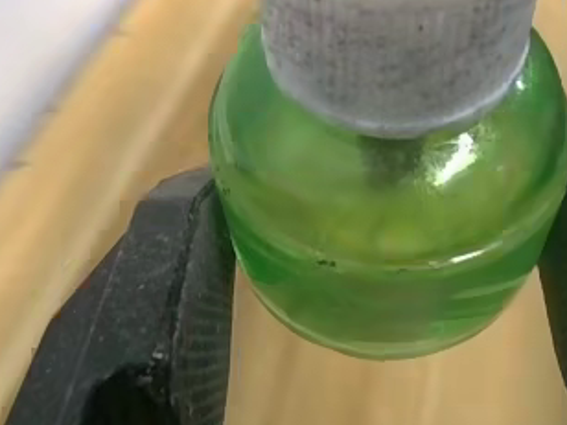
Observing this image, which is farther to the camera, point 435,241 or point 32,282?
point 32,282

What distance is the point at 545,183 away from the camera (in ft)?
0.252

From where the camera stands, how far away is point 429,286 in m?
0.078

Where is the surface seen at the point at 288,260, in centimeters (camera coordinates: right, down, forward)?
(0.1, 0.5, 8.2)

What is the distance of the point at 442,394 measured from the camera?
24.1 cm

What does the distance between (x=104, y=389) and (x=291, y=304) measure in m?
0.030

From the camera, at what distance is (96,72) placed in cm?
34.9

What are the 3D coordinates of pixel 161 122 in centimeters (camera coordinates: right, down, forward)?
(-5.4, -4.1, 32.5)

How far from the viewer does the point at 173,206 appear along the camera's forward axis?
0.275 feet

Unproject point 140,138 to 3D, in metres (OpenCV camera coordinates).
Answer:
(-0.061, -0.033, 0.319)

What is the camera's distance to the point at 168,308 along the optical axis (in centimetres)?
6.9

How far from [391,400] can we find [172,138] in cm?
14.7

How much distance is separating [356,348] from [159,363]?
0.033 m

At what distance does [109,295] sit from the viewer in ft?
0.234

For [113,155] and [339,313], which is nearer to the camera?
[339,313]

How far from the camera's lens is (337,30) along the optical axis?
6.0cm

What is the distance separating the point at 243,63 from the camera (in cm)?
8.0

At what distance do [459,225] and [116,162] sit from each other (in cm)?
25.2

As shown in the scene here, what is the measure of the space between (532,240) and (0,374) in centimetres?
21.3
